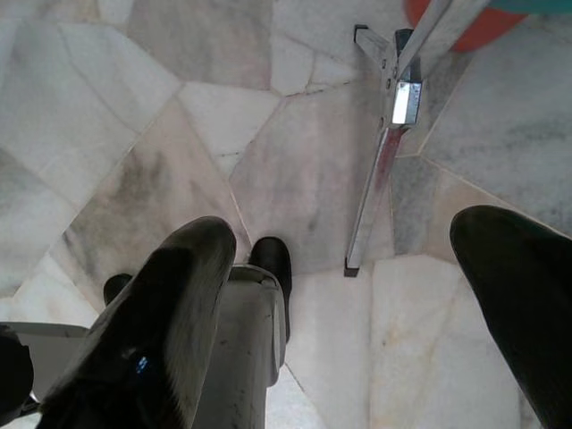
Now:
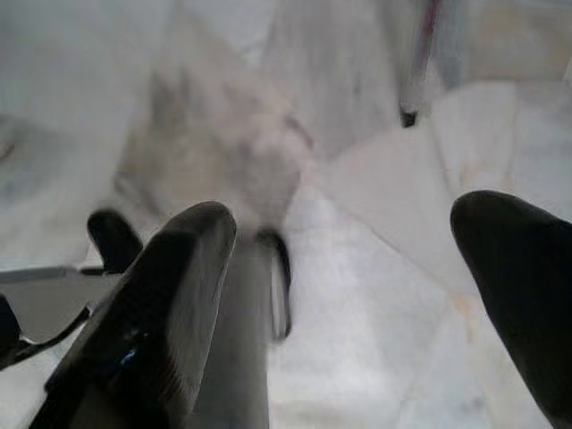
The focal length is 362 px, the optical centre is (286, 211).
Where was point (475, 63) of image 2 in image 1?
[429, 238]
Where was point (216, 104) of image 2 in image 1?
[179, 196]
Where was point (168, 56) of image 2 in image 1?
[150, 138]
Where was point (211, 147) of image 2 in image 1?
[161, 234]
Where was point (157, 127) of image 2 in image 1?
[120, 199]
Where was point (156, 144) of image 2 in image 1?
[114, 214]
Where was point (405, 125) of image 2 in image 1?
[346, 275]
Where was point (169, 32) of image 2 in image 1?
[158, 116]
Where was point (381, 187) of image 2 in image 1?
[305, 324]
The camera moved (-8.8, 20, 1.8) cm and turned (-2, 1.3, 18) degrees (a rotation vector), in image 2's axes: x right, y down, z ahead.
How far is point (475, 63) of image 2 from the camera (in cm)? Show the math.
Match in image 1: (429, 238)
Lens distortion: small
With the camera's turn undone = (429, 238) rotated by (2, -1.3, -18) degrees = (419, 182)
Shift in y = 182 − 63 = 119 px
Pixels from centre = 182 − 211 = -29 px
Depth = (focal length × move down − pixels from centre × move ahead) / shift = (362 × 20 − (-29) × 1.8) / 119 = (7240 − (-52.2)) / 119 = 7292.2 / 119 = 61.3 cm
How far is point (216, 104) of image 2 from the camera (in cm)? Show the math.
Match in image 1: (179, 196)
Lens distortion: small
With the camera's turn undone = (179, 196) rotated by (2, -1.3, -18) degrees = (169, 219)
Shift in y = 219 − 104 = 115 px
Pixels from centre = 219 − 211 = 8 px
Depth = (focal length × move down − pixels from centre × move ahead) / shift = (362 × 20 − 8 × 1.8) / 115 = (7240 − 14.4) / 115 = 7225.6 / 115 = 62.8 cm
